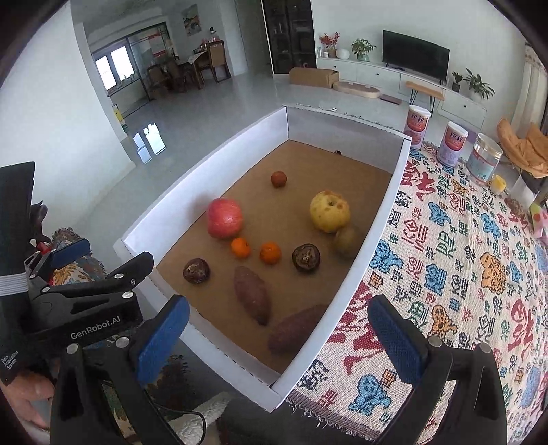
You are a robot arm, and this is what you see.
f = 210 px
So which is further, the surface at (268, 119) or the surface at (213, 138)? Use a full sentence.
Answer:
In terms of distance to the camera, between the surface at (268, 119) and the surface at (213, 138) the larger belongs to the surface at (213, 138).
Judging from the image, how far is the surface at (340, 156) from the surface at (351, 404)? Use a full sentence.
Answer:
The 3D distance between the surface at (340, 156) and the surface at (351, 404) comes to 48.4 cm.
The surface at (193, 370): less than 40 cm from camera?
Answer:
No
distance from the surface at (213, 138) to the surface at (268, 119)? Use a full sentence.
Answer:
In the real scene, the surface at (213, 138) and the surface at (268, 119) are separated by 156.7 cm, point to point.
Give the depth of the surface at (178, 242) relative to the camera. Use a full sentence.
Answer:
The surface at (178, 242) lies at roughly 36.9 cm from the camera.
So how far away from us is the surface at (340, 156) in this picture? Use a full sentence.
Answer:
Relative to the camera, the surface at (340, 156) sits at a depth of 45.7 cm.
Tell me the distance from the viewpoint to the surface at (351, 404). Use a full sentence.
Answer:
The surface at (351, 404) appears at a camera distance of 19.3 cm.
